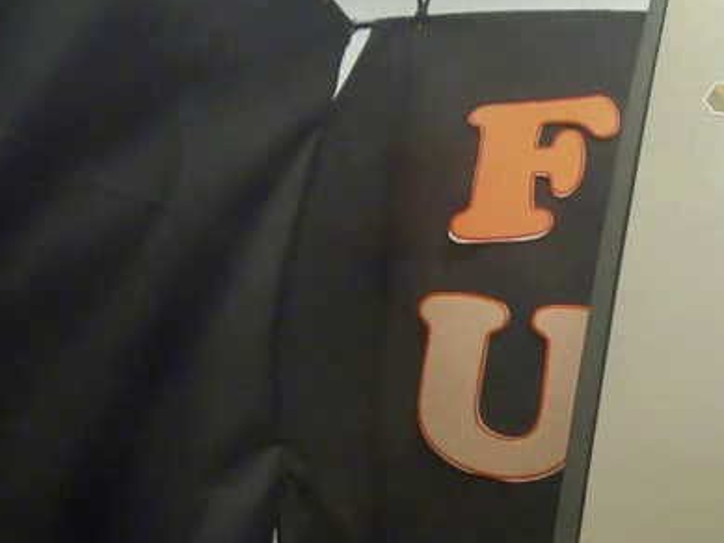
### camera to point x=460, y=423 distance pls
Around 92.9cm

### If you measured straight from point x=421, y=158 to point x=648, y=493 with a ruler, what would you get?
Around 81.7cm

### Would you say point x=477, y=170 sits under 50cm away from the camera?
No

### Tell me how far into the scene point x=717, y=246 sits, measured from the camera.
Around 35.4cm

